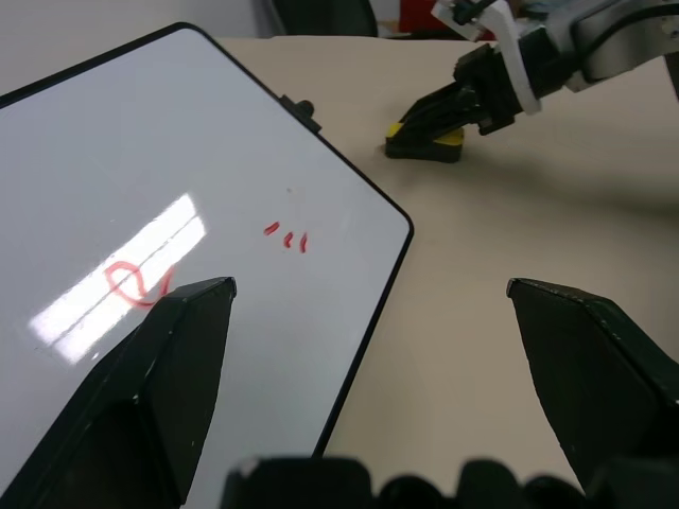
### The spot at (126, 406) or the eraser at (430, 146): which one is farther away from the camera?
(A) the eraser at (430, 146) (B) the spot at (126, 406)
A

### Compare the spot at (487, 50) with the spot at (23, 303): which one is closer to the camera?
(A) the spot at (23, 303) (B) the spot at (487, 50)
A

### Guess how far the spot at (152, 443) is from the lens.
(A) 6.1 centimeters (B) 10.0 centimeters
A

### Tell me the distance from the camera to the spot at (295, 310).
(A) 51.6 centimeters (B) 32.6 centimeters (C) 20.6 centimeters
C

### Answer this for the image: the spot at (215, 101) closer to the camera than the spot at (226, 327)?
(A) Yes (B) No
B

